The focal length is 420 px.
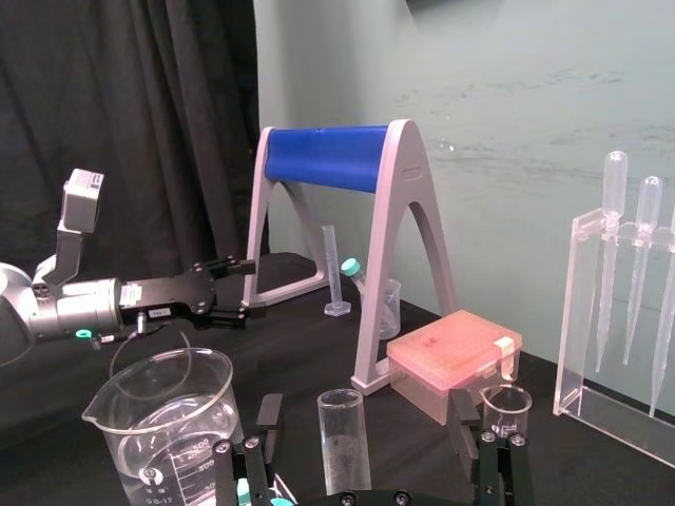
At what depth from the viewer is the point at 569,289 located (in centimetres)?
34.8

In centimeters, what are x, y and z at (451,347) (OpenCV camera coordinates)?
(11.1, 8.9, 41.8)

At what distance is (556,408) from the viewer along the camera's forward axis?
1.270 feet

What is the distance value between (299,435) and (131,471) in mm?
165

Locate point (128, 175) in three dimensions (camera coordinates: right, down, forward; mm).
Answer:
(-589, -233, 1139)

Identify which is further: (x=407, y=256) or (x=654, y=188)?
(x=407, y=256)

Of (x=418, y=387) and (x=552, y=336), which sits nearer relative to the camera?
(x=418, y=387)

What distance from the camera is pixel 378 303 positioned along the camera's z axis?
16.70 inches

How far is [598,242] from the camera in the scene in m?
0.339

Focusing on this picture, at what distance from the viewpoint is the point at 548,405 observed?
0.402 meters

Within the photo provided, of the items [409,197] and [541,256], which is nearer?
[409,197]

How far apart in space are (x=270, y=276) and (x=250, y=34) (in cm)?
73.6

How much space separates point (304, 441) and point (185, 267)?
85.2 centimetres

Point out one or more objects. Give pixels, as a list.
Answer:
- test tube (343,448)

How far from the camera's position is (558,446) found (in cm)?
35.5

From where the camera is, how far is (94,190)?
1.139 feet

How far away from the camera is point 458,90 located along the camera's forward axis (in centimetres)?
77.5

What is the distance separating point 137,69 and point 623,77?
1043 mm
